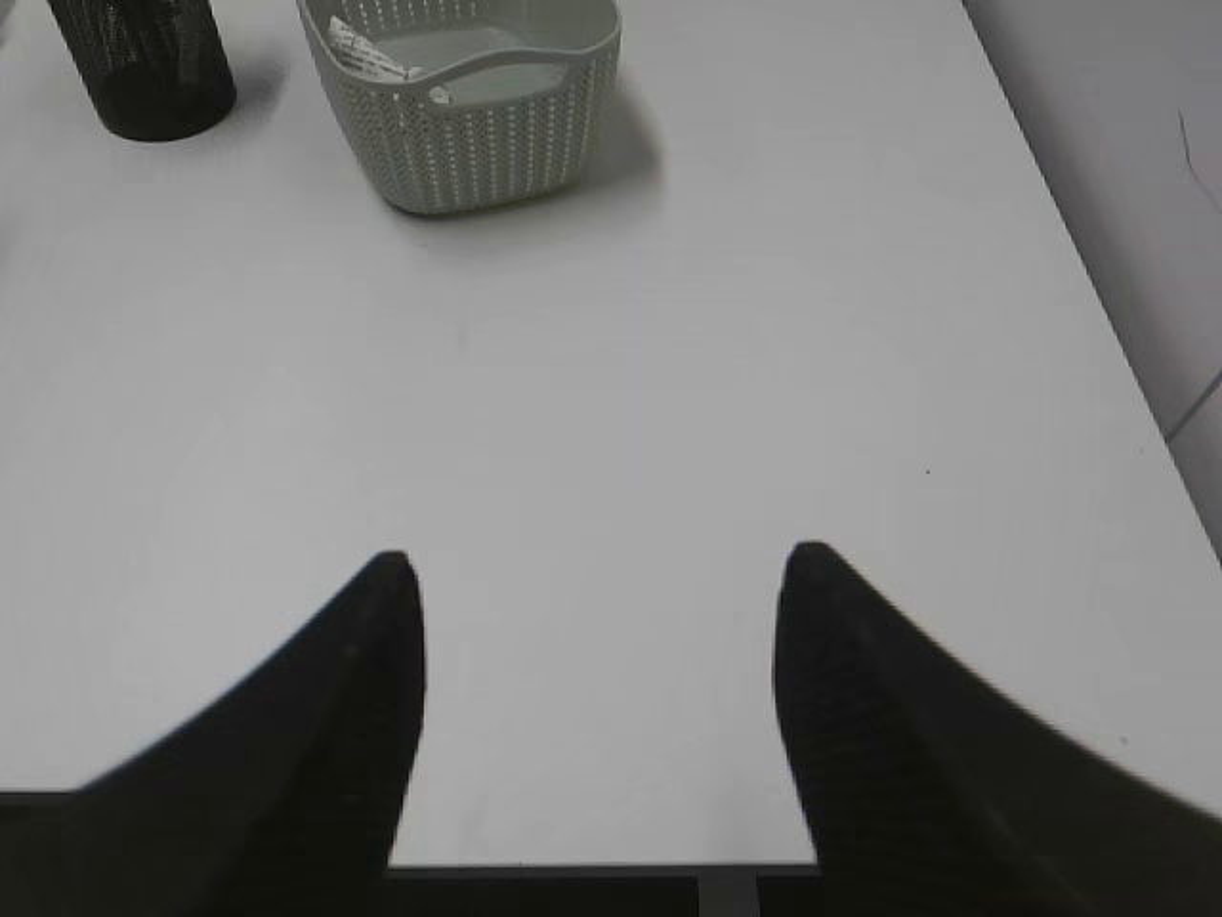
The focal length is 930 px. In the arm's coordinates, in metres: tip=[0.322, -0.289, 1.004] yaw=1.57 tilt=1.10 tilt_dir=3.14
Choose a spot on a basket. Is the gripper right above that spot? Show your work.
Basket: at (501, 121)
Where the gripper would land: below the image
Gap right in the image ≈ -0.043 m
Gap up in the image ≈ 0.336 m
Image right, in the arm's axes = (cos(yaw), sin(yaw)) = (cos(1.57), sin(1.57)) = (0.001, 1.000)
Image up, in the arm's axes = (-sin(yaw), cos(yaw)) = (-1.000, 0.001)
Move = gap right × image right + gap up × image up = -0.043 × (0.001, 1.000) + 0.336 × (-1.000, 0.001) = (-0.336, -0.043) m
Goal = tip + move = (0.322, -0.289) + (-0.336, -0.043) = (-0.014, -0.332) m
Distance to move = √((-0.336)² + (-0.043)²) = 0.339 m
Lined up (within 0.02 m)? 0.339 ≥ 0.02, so no
